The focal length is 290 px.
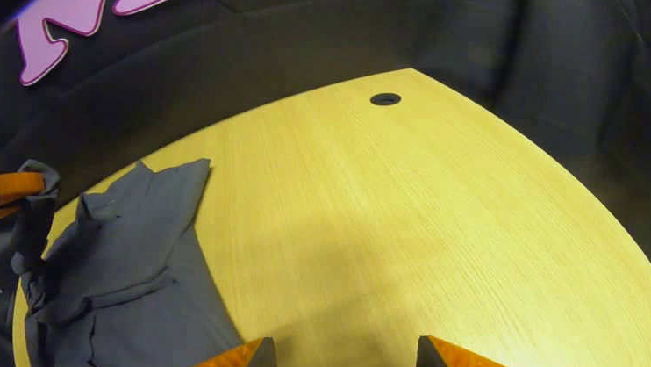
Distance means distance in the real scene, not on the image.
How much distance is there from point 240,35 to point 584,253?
610 mm

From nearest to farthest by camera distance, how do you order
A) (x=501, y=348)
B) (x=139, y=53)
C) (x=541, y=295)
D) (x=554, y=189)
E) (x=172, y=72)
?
(x=501, y=348), (x=541, y=295), (x=554, y=189), (x=139, y=53), (x=172, y=72)

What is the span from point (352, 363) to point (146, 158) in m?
0.62

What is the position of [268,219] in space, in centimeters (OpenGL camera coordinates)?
(-6.9, -4.9, -33.6)

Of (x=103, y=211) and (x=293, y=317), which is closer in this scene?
(x=293, y=317)

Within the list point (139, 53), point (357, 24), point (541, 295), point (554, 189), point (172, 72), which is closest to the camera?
point (541, 295)

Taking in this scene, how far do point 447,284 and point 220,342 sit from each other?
223mm

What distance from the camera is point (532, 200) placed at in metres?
0.28

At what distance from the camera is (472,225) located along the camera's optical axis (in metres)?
0.27

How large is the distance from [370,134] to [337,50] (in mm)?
245

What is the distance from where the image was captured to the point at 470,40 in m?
0.54

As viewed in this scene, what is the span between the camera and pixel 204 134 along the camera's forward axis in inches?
22.16

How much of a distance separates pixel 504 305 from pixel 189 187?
0.43 m

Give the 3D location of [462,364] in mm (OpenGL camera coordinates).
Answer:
(60, -88, -88)

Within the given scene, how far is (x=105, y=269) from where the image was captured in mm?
285

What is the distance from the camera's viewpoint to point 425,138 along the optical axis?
0.41 meters

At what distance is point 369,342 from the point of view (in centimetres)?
19.8

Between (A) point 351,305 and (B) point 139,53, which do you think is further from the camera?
(B) point 139,53

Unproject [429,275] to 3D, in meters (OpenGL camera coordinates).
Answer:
(0.097, -0.095, -0.236)

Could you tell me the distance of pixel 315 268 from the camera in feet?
0.88

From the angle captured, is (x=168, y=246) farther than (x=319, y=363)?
Yes

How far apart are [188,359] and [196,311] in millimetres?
60

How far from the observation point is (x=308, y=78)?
564 mm
